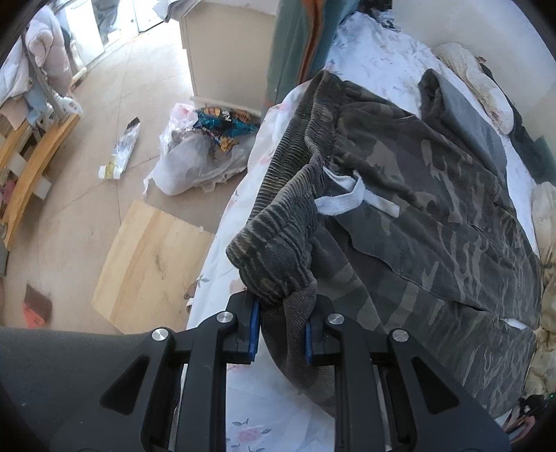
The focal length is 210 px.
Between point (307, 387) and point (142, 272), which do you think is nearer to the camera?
point (307, 387)

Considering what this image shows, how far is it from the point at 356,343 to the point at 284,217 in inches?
2.58

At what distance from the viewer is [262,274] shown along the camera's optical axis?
0.093 metres

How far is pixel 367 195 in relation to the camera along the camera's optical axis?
8.62 inches

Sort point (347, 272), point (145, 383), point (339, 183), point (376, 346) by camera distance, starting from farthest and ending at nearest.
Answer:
point (339, 183) > point (347, 272) > point (376, 346) > point (145, 383)

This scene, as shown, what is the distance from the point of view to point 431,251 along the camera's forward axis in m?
0.214

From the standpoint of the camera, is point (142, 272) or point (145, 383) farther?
point (142, 272)

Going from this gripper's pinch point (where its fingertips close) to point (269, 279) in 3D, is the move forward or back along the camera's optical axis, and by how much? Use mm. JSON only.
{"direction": "back", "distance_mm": 38}

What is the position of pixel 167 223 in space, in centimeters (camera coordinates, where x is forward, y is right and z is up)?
(52.4, -30.2, 0.0)

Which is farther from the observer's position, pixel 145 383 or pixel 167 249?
pixel 167 249

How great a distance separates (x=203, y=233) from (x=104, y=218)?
18.65 inches

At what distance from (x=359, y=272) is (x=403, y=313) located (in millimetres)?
73

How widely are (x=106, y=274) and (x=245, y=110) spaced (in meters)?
0.676

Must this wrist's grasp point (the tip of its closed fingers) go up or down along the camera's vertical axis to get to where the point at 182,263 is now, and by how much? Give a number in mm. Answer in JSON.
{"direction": "down", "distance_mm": 68}

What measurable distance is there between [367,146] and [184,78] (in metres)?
1.147

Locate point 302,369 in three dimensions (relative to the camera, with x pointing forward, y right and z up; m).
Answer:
(0.090, 0.012, -0.074)

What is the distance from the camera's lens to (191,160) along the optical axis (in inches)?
24.25

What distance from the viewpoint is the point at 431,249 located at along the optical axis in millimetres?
216

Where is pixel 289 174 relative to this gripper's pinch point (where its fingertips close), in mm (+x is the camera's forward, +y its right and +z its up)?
(68, 10, 81)

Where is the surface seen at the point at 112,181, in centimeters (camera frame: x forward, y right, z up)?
(65.9, -66.9, 16.6)

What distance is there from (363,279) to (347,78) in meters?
0.303

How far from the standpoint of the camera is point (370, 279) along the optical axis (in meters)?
0.188

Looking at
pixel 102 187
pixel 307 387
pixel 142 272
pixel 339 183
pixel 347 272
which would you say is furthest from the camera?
pixel 102 187

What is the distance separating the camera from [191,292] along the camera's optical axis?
45.9 cm

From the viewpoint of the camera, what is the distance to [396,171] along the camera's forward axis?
0.250 metres

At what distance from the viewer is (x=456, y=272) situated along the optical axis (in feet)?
0.700

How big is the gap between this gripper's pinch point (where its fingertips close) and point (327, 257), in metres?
0.034
